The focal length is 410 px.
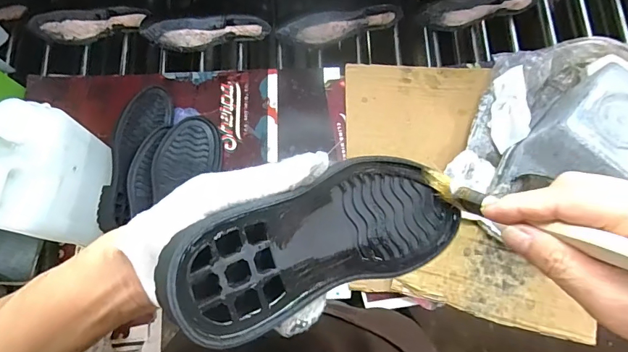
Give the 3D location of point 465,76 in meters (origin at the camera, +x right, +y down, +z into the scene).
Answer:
(0.223, -0.148, 0.614)

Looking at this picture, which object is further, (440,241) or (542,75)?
(542,75)

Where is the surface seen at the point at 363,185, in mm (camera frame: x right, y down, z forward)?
(32, 6, 269)

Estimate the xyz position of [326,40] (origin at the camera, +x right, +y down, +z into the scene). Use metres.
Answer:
(0.019, -0.214, 0.649)

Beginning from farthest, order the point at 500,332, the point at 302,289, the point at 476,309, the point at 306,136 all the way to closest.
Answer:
the point at 500,332, the point at 306,136, the point at 476,309, the point at 302,289

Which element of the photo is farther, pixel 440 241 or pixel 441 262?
pixel 441 262

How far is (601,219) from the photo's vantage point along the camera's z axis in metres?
0.200

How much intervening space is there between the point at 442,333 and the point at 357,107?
93.2cm

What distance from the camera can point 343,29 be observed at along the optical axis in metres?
0.645

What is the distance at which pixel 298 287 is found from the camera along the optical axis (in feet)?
0.702

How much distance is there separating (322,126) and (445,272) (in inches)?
10.01

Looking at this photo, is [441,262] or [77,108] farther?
[77,108]

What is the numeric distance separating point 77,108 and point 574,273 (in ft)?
2.108

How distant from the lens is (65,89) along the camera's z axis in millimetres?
603

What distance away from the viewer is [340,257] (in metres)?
0.239

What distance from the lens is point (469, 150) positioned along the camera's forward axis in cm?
57.0

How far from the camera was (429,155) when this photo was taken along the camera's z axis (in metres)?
0.580

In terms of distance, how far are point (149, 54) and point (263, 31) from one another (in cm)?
21.2

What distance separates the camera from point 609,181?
0.223 metres

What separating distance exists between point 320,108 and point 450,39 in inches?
17.60

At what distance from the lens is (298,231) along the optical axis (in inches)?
8.69

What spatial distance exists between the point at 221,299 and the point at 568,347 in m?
1.339

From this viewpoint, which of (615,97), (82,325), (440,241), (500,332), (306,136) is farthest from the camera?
(500,332)
